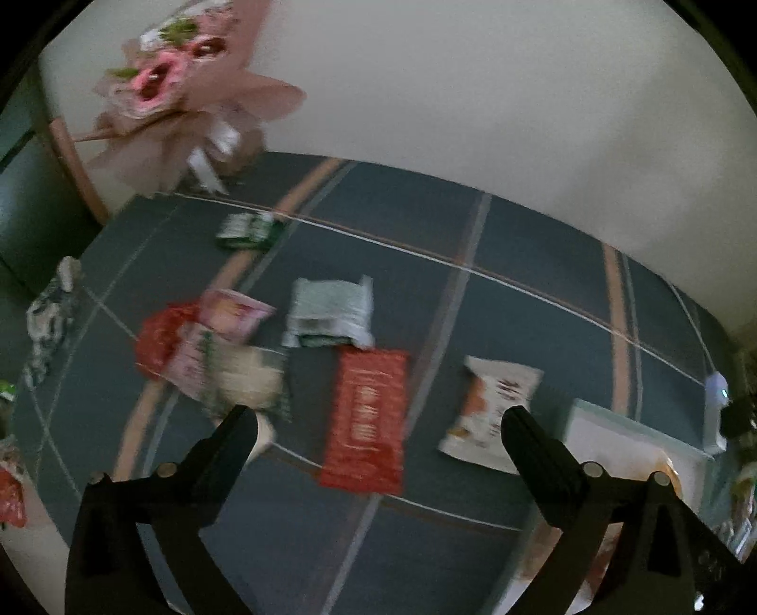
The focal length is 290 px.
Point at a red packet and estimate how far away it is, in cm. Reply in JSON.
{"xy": [364, 451], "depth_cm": 20.1}
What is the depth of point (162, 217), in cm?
34.6
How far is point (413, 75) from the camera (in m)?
0.262
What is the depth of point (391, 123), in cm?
33.0
